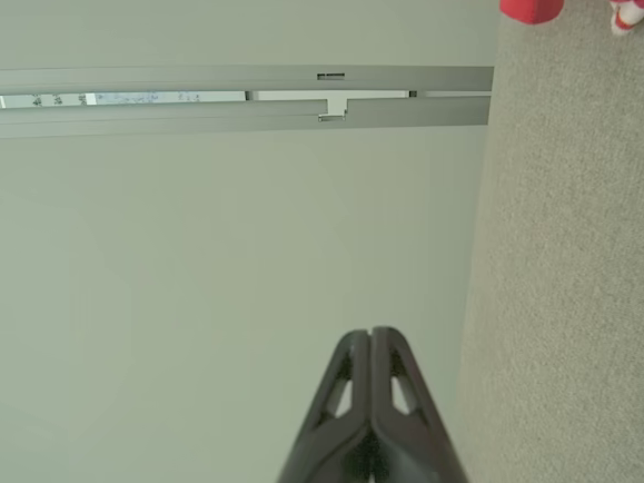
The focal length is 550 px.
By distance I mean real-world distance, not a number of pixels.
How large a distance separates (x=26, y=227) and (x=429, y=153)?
1.918 ft

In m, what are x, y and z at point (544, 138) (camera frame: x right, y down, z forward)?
(0.122, -0.056, 0.303)

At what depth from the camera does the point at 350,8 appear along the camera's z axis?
0.702 metres

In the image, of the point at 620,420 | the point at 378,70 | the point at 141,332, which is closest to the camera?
the point at 620,420

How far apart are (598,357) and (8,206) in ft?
2.635

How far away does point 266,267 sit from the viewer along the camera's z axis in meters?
0.847

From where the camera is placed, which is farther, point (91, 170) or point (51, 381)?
point (51, 381)

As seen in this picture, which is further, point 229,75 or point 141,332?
point 141,332

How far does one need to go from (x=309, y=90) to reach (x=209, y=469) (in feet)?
2.347

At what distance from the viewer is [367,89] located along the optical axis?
743mm

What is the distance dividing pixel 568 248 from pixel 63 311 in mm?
808

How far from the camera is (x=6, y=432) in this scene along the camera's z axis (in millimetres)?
980

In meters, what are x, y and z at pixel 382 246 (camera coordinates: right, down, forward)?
(0.090, 0.008, 0.833)

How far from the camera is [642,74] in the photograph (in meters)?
0.214

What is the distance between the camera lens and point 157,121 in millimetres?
750

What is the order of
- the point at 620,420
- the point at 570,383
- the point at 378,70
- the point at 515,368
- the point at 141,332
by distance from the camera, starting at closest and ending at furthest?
the point at 620,420, the point at 570,383, the point at 515,368, the point at 378,70, the point at 141,332

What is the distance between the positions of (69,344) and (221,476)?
382 mm

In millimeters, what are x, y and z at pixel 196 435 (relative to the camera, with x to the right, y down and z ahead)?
(-230, 354, 987)

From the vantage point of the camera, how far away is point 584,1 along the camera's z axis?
0.848 ft

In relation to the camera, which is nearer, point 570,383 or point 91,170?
point 570,383

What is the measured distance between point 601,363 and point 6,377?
96.9cm

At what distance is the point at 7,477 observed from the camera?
102.9 centimetres

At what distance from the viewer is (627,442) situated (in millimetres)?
220
